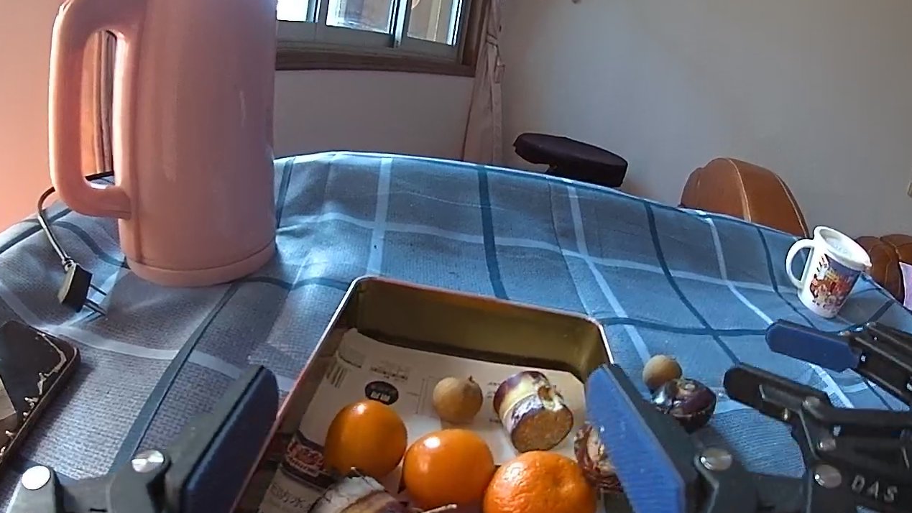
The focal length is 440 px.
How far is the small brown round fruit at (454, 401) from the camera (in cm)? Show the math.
Actual span ≈ 2.7 cm
Opposite edges: (431, 401), (483, 401)
Apparent span = 483 − 431 = 52 px
Depth = focal length × actual span / apparent span = 440 × 2.7 / 52 = 22.8 cm
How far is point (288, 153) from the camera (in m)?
1.336
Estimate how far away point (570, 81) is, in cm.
235.8
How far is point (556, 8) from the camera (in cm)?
223.8
